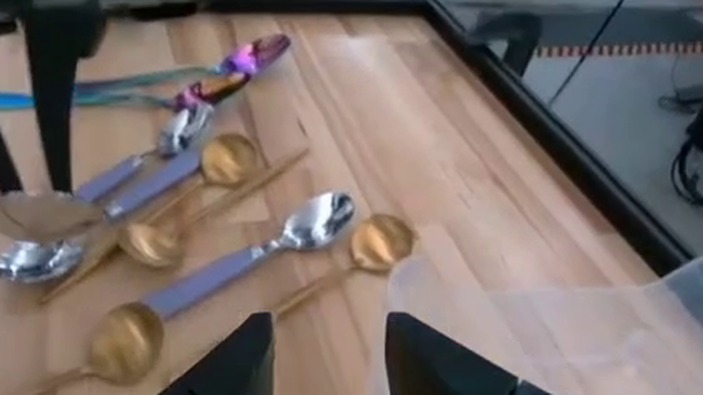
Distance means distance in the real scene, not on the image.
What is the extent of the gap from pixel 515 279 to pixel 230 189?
196mm

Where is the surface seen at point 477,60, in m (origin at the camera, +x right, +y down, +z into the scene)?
(0.122, -0.134, 0.565)

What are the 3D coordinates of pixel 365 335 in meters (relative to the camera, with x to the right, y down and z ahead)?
(0.007, 0.077, 0.297)

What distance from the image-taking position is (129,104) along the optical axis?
416 millimetres

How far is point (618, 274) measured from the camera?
382 mm

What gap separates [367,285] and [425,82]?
271 mm

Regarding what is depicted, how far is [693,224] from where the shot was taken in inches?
72.91

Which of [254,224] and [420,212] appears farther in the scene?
[420,212]

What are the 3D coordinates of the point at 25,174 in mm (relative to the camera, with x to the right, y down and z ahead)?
(-216, -16, 336)

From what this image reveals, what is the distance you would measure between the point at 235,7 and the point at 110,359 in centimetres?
42.9

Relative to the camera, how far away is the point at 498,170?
446 mm

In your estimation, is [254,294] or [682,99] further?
[682,99]

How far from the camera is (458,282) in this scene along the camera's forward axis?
0.344 metres

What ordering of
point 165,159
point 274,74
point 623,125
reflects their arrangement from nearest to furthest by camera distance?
1. point 165,159
2. point 274,74
3. point 623,125

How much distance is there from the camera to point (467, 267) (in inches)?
14.01

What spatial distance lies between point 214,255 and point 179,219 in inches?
1.48

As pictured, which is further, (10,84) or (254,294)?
(10,84)

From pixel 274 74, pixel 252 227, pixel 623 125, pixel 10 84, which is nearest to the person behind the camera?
pixel 252 227

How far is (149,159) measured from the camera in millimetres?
371

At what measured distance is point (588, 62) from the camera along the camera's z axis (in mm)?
2674

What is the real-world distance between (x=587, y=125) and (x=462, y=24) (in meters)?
1.791

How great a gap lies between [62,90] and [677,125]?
8.433ft

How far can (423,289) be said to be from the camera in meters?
0.334
